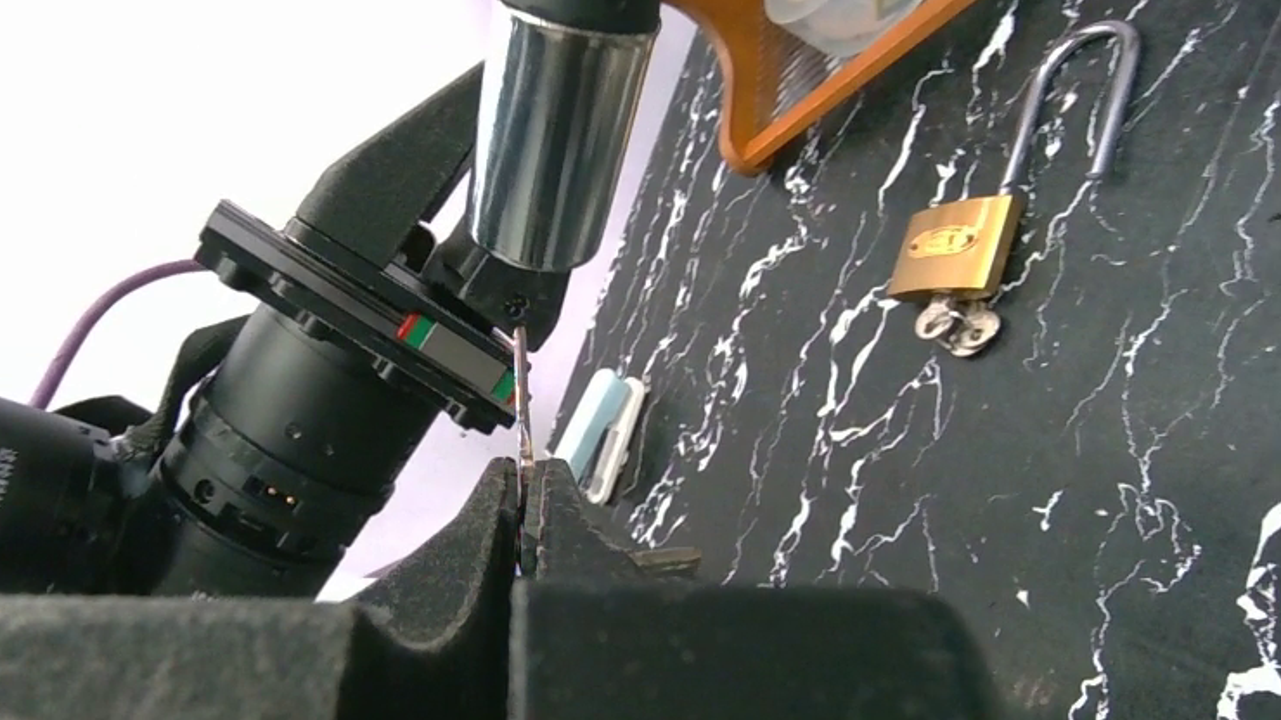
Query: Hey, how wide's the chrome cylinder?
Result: ~0.023 meters
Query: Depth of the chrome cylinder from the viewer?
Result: ~0.106 meters
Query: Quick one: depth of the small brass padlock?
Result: ~0.348 meters
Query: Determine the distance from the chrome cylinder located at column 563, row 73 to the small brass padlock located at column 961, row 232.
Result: ~0.305 meters
